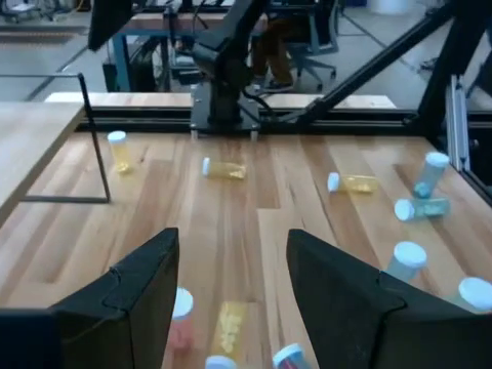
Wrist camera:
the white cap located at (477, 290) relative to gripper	0.210 m to the right, then 0.117 m down, then 0.129 m forward
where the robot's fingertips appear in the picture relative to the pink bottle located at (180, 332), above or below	above
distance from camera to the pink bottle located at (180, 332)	0.290 m
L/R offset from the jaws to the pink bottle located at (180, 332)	0.035 m to the left
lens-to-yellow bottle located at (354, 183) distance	0.466 m
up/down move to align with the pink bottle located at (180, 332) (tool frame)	0.163 m down
